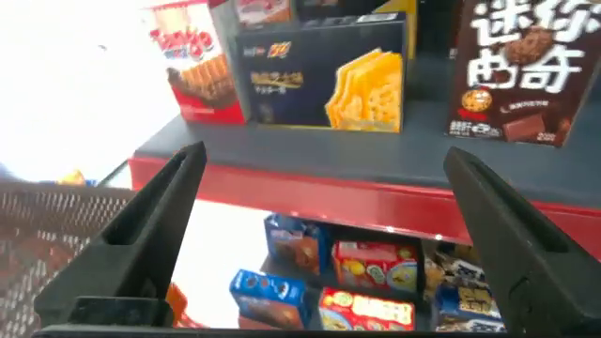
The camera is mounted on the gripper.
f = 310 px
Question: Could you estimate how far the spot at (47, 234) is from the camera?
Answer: 18 inches

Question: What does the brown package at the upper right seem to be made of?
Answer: It seems to be made of thin printed cardboard.

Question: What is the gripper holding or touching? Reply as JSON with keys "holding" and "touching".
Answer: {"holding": null, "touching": null}

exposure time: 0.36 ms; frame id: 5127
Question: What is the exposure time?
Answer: 0.36 ms

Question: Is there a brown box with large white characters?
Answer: Yes, a brown box with large white characters is at the upper right.

